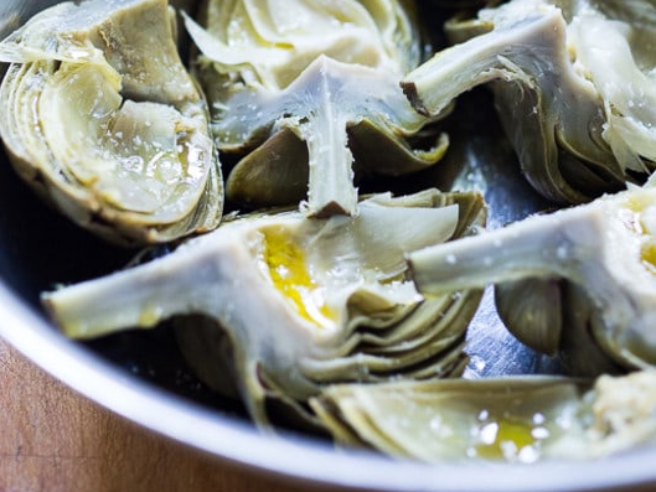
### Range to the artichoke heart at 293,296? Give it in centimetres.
about 52.4 centimeters

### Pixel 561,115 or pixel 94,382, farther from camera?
pixel 561,115

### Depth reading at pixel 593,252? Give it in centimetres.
about 50.8 centimeters

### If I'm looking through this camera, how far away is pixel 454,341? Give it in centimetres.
about 52.1 centimeters

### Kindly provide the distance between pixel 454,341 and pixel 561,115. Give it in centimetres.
about 7.9 centimeters

